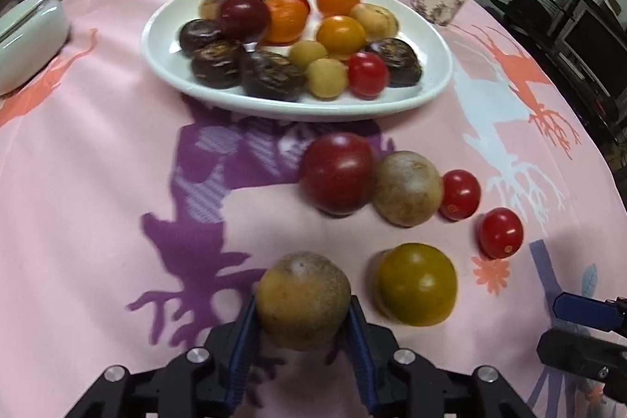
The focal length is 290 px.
Side to side, the width of the brown round fruit at pixel (303, 296) is about 1.4 in.
The true width of the dark red tomato at pixel (337, 166) is 1.4 in.
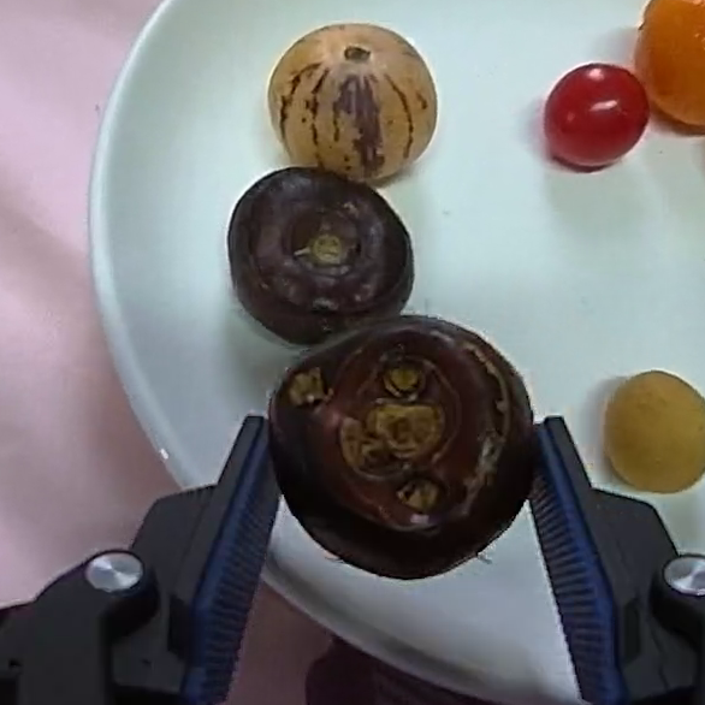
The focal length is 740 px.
Side to side, the width of the dark chestnut at pixel (397, 428) is about 1.5 in.
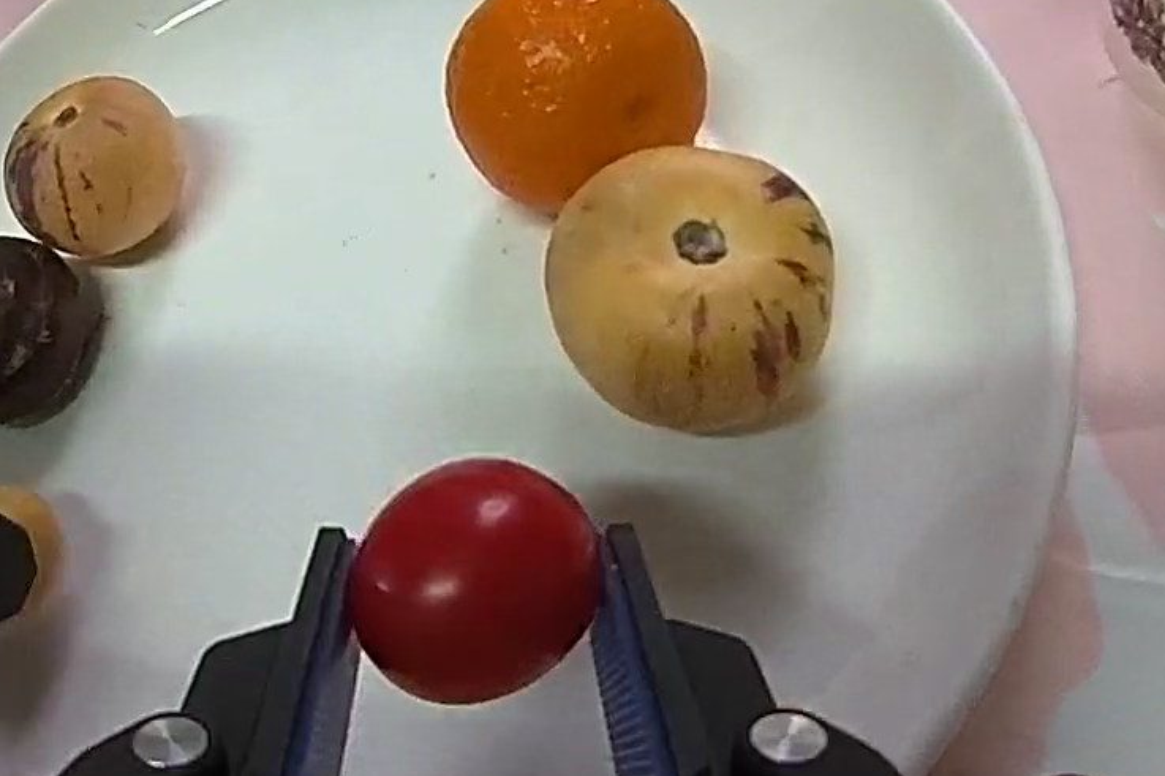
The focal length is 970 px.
Side to side, the width of the yellow fruit at pixel (691, 267) is about 1.8 in.
